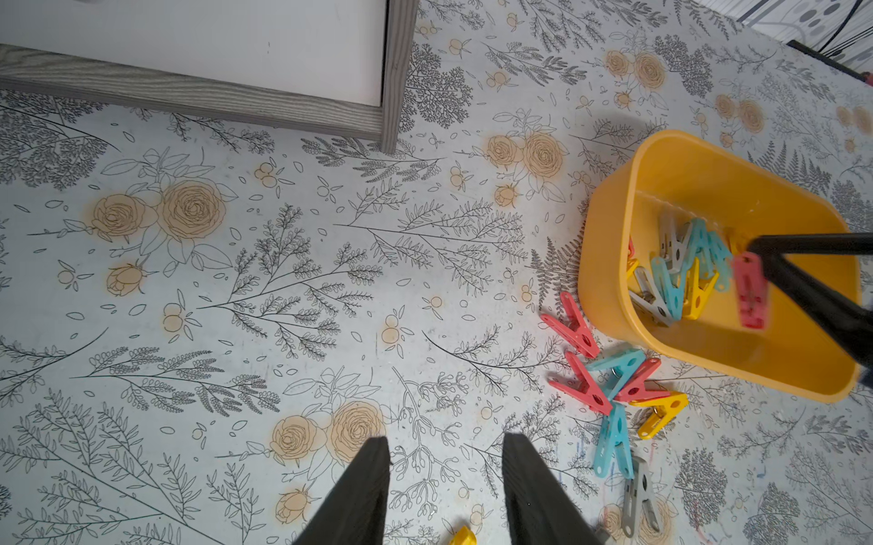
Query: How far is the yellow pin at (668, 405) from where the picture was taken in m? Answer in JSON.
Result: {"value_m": 0.260}
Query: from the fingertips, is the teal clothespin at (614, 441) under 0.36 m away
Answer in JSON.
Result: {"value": true}
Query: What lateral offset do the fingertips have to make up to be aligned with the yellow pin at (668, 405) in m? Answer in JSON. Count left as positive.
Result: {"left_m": -0.195}
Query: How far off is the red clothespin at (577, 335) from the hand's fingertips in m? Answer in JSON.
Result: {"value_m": 0.189}
